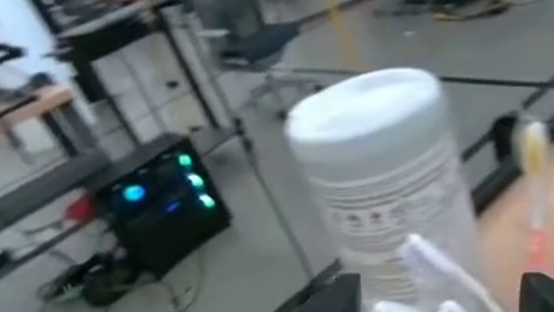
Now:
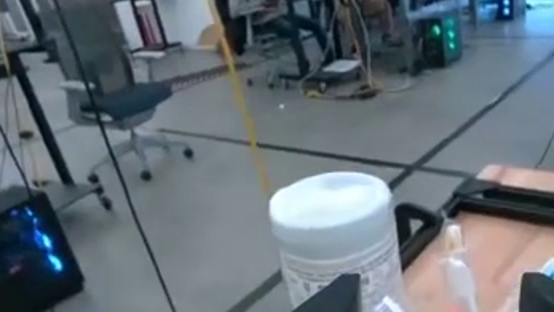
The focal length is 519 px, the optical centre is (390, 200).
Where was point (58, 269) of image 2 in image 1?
[208, 207]
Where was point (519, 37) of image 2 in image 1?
out of view
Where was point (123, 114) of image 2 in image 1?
[256, 57]
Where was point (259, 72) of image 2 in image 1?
[385, 1]
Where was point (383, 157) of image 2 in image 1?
[517, 77]
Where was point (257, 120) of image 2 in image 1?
[384, 51]
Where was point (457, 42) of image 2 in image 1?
out of view
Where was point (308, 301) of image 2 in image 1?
on the gripper
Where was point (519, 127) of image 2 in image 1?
out of view
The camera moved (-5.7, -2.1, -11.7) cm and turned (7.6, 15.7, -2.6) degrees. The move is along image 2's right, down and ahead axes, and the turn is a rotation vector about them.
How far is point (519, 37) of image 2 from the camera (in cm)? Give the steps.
Match in image 1: out of view, so can't triangulate
Depth by eye ~ 553.7 cm
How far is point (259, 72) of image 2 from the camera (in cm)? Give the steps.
Match in image 1: (385, 1)
Lens distortion: small
Without the rotation = (385, 1) rotated by (-7.6, -15.7, 2.6) degrees = (250, 68)
Disparity in x = 250 - 259 = -9 px, too small to triangulate
Depth by eye ~ 546.8 cm
